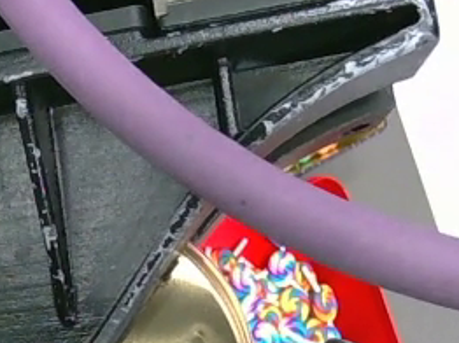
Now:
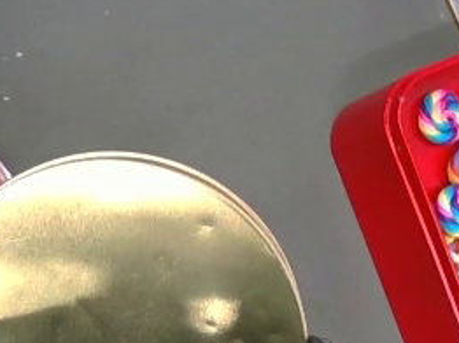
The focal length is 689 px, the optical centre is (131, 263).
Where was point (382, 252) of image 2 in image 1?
out of view
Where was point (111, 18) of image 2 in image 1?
out of view
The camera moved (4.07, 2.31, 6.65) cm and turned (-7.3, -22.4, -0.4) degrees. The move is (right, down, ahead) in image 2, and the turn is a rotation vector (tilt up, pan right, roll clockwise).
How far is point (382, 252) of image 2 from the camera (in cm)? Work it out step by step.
Same point in image 1: out of view, so can't triangulate
Estimated depth ≈ 32.5 cm
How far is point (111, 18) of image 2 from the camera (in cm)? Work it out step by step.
Same point in image 1: out of view, so can't triangulate
Estimated depth ≈ 32.1 cm
